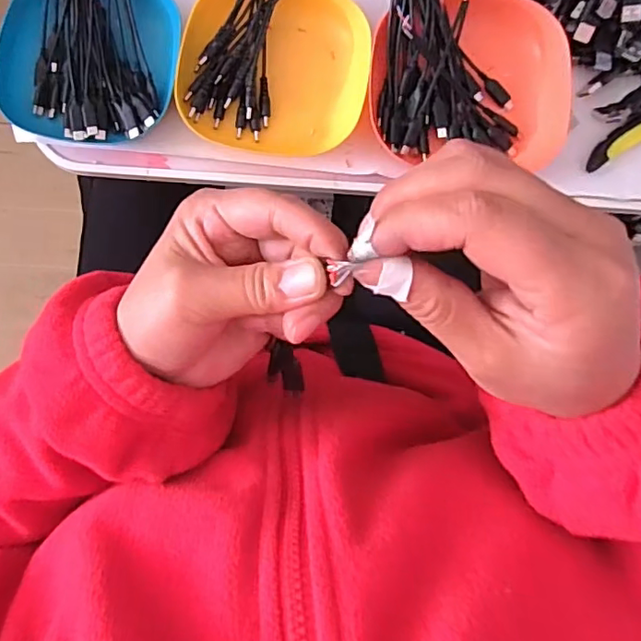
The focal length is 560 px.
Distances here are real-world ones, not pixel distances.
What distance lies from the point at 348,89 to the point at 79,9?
8.62 inches

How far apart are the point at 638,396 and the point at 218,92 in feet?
1.051

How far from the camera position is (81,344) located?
241mm

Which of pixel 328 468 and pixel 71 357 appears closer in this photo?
pixel 71 357

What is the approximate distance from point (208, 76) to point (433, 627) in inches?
14.01

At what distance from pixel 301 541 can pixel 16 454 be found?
14.1 centimetres

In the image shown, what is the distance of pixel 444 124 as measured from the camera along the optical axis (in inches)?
16.80

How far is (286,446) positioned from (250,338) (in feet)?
0.191

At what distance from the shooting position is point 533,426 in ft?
0.863

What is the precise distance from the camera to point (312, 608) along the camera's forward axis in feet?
0.720

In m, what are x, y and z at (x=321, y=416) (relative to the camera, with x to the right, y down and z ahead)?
(-0.004, 0.045, 0.306)

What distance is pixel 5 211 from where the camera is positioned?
35.56 inches

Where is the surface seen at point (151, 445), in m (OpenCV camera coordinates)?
(-0.079, 0.055, 0.258)

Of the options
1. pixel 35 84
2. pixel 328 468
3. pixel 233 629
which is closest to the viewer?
pixel 233 629

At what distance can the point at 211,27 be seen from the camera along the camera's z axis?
391 millimetres

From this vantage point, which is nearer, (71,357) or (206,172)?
(71,357)

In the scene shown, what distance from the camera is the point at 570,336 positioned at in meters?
0.203

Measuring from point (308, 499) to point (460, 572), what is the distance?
61 mm

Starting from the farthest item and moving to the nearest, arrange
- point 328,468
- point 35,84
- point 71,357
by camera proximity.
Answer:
point 35,84, point 328,468, point 71,357

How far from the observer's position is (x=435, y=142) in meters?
0.430

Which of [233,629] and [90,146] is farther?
[90,146]

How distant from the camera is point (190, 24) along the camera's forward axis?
0.385m

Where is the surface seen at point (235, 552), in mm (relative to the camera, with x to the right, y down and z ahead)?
(-37, 87, 234)
